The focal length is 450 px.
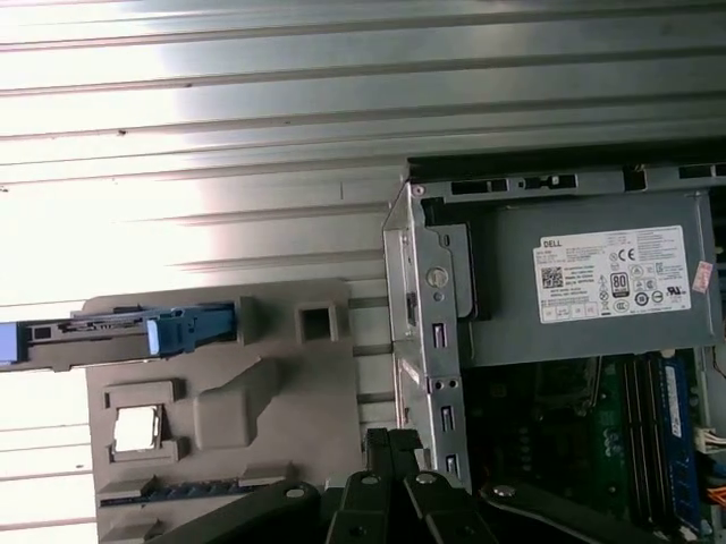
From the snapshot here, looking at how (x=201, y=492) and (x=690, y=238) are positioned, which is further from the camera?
(x=201, y=492)

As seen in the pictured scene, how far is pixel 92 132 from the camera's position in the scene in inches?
15.00

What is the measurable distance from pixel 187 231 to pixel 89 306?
101mm

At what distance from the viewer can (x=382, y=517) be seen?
9.0 cm

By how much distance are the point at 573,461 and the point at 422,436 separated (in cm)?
19.7

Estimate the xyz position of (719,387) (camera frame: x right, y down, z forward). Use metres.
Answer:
(0.295, 0.090, 0.365)

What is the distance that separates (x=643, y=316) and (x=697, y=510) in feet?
0.720

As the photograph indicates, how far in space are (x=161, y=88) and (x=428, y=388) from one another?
13.50 inches

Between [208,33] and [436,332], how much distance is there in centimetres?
34.0

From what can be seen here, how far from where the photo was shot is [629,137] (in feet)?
1.280

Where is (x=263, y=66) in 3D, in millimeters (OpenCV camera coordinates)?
(-83, -182, 386)

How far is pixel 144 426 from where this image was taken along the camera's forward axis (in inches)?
13.93

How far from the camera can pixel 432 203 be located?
21.2 centimetres

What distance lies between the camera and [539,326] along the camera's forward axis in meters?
0.221

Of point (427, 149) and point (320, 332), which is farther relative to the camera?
point (427, 149)

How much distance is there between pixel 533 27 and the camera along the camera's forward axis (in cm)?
39.2

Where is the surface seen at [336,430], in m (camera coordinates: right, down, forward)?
(-0.020, 0.125, 0.368)

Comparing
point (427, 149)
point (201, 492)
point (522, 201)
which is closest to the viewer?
point (522, 201)

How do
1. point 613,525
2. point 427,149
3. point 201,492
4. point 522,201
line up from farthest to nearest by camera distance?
point 427,149 > point 201,492 > point 522,201 > point 613,525

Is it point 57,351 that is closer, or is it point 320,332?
point 57,351

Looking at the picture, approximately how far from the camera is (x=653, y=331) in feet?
0.729

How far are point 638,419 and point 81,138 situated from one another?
51.6 cm

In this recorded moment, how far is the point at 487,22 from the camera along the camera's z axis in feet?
1.281
